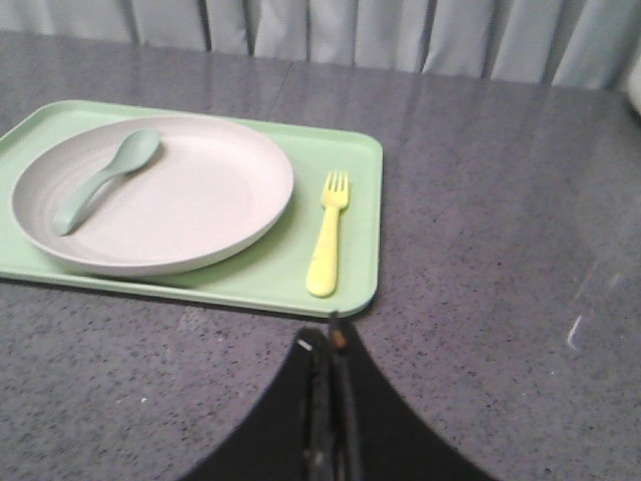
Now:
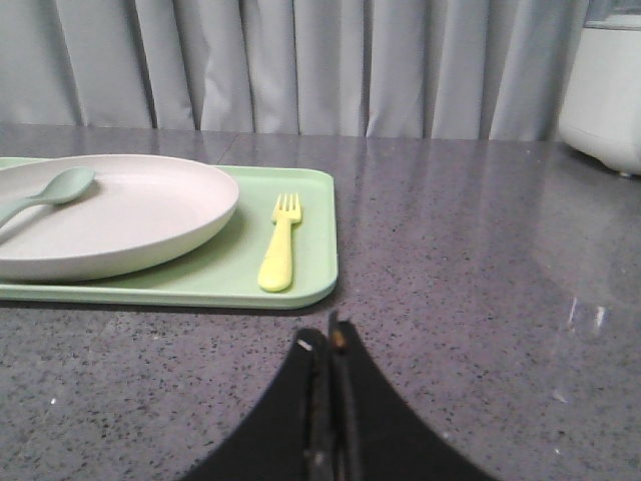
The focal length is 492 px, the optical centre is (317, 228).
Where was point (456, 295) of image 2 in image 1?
[482, 309]
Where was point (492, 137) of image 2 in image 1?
[555, 82]
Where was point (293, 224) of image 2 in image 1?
[341, 210]
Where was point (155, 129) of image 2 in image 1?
[209, 53]
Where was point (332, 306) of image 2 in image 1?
[369, 314]
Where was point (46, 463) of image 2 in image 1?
[142, 461]
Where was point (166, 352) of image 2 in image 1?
[229, 356]
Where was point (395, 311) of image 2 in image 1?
[424, 325]
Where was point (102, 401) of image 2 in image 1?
[180, 404]
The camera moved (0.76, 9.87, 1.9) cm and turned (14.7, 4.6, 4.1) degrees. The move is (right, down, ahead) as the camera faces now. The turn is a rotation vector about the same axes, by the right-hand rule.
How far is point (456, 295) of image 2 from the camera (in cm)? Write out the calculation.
Same point in image 1: (482, 309)
Lens distortion: small
Without the rotation = (482, 309) rotated by (-14.7, -4.6, -4.1) degrees = (460, 432)
Parallax in y = 432 - 295 = 137 px
Pixels from centre = 432 - 228 = 204 px
Depth = (focal length * move down - pixels from centre * move ahead) / parallax = (492 * 9.87 - 204 * 1.9) / 137 = (4856.04 - 387.6) / 137 = 4468.44 / 137 = 32.6 cm
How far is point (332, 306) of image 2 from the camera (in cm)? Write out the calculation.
Same point in image 1: (369, 314)
Lens distortion: small
Without the rotation = (369, 314) rotated by (-14.7, -4.6, -4.1) degrees = (343, 449)
Parallax in y = 449 - 306 = 143 px
Pixels from centre = 449 - 228 = 221 px
Depth = (focal length * move down - pixels from centre * move ahead) / parallax = (492 * 9.87 - 221 * 1.9) / 143 = (4856.04 - 419.9) / 143 = 4436.14 / 143 = 31.0 cm
